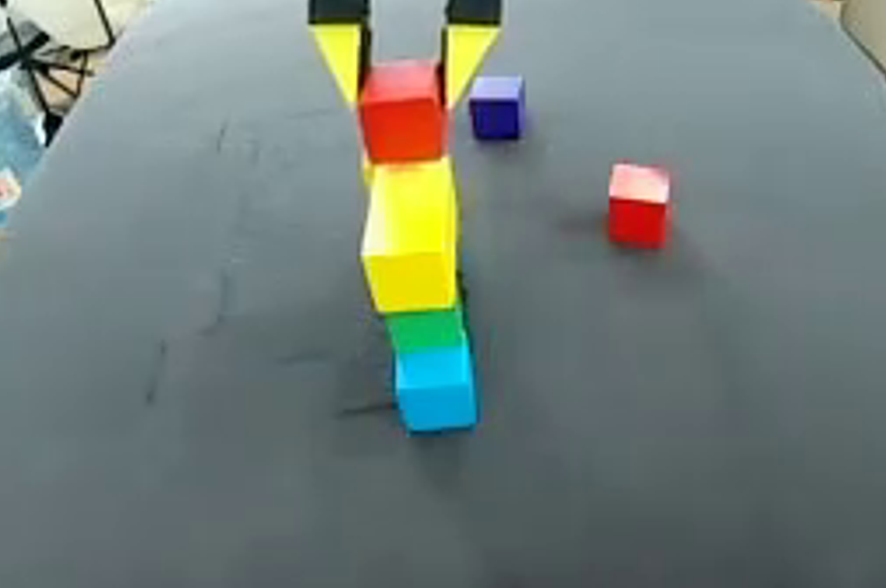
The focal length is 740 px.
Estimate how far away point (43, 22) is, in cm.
160.5
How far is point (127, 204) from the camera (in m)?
0.451
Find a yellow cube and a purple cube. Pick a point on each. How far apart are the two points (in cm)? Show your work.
Yellow cube: at (411, 239), depth ≈ 26.6 cm
Purple cube: at (495, 99), depth ≈ 42.7 cm
Gap across the image ≈ 12.8 cm
Depth gap = 42.7 − 26.6 = 16.1 cm
Straight-line distance = √(gap across the image² + depth gap²) = √(12.8² + 16.1²) = 20.6 cm
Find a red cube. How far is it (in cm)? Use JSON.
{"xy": [404, 103], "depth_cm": 26.4}
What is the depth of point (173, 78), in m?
0.561
